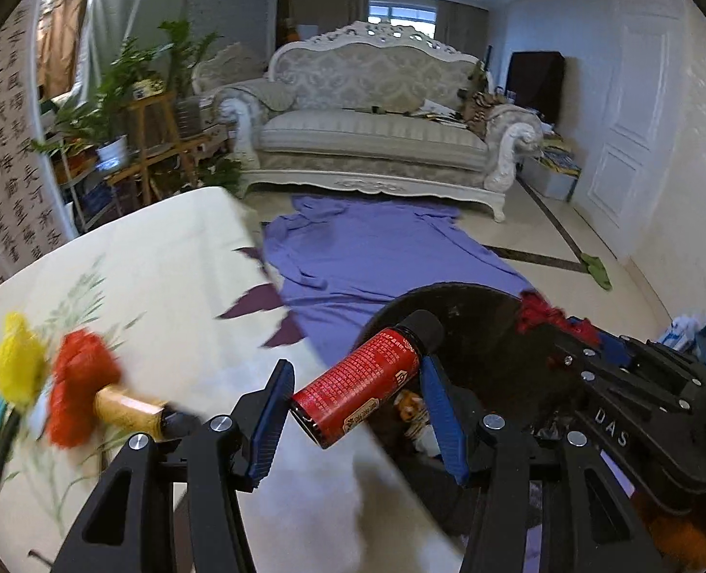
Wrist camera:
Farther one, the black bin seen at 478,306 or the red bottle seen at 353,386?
the black bin
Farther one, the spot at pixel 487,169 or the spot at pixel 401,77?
the spot at pixel 401,77
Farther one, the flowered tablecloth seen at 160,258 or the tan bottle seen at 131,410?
the flowered tablecloth
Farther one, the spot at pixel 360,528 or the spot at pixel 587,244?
the spot at pixel 587,244
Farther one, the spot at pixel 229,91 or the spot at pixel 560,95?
the spot at pixel 560,95
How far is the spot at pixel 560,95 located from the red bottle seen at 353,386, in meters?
3.51 meters
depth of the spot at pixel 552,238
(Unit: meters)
1.57 meters
